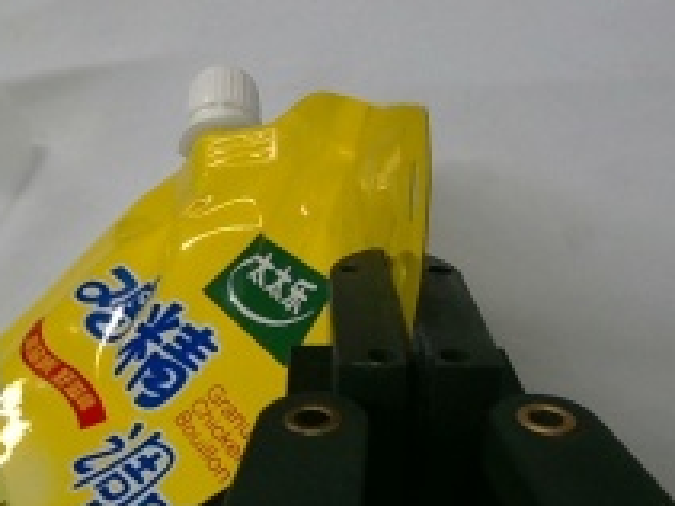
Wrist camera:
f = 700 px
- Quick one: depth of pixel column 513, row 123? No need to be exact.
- 8 inches
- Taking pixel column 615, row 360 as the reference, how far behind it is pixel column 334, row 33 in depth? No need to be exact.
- 5 inches
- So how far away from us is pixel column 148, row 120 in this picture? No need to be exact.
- 11 inches
